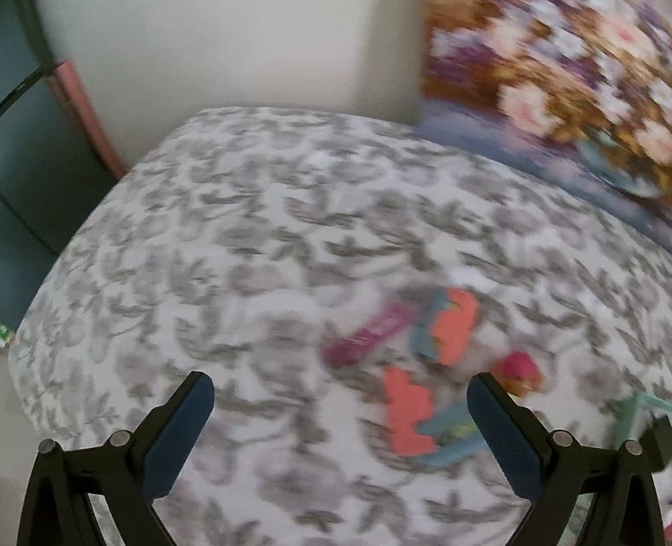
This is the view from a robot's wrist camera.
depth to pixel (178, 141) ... 510 mm
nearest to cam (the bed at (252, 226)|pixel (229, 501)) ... pixel (229, 501)
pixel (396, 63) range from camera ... 394 mm
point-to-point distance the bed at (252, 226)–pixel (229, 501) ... 292 mm
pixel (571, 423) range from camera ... 184 mm
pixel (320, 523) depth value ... 174 mm
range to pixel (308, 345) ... 258 mm
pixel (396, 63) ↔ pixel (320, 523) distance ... 588 mm
